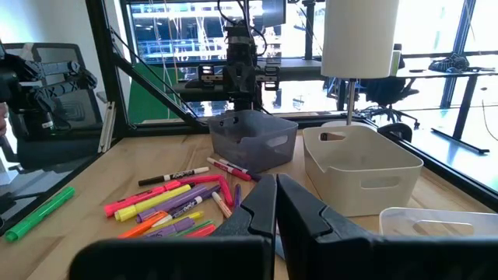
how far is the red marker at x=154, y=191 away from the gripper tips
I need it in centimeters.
around 37.0 centimeters
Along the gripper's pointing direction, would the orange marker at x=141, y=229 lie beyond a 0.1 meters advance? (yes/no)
yes
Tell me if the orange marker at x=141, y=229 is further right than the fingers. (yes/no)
no
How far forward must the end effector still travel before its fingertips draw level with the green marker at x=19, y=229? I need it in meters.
around 0.185 meters
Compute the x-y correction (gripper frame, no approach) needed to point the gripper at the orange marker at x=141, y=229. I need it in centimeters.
left by 16.7 centimeters, down by 18.2 centimeters
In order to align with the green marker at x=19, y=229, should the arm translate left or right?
left
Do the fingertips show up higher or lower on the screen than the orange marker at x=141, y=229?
higher
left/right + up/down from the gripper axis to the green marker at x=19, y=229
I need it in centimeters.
left by 33.5 centimeters, down by 18.2 centimeters
